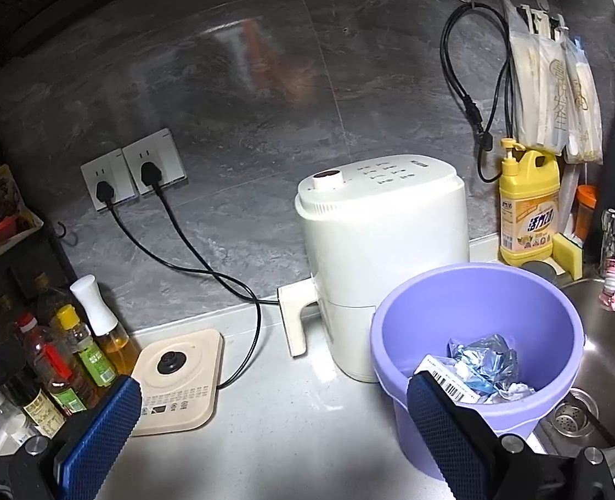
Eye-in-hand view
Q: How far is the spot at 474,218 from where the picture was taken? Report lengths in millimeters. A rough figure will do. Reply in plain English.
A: From where the picture was taken, the spot at 474,218 is about 609 mm away.
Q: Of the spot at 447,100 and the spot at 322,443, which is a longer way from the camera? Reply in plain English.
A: In this photo, of the spot at 447,100 and the spot at 322,443, the more distant one is the spot at 447,100.
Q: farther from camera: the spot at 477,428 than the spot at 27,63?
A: No
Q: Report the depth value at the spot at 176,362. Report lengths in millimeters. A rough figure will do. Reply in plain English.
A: Measured from the camera, the spot at 176,362 is 524 mm away.
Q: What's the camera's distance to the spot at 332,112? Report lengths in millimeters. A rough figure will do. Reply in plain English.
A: The spot at 332,112 appears at a camera distance of 509 mm.
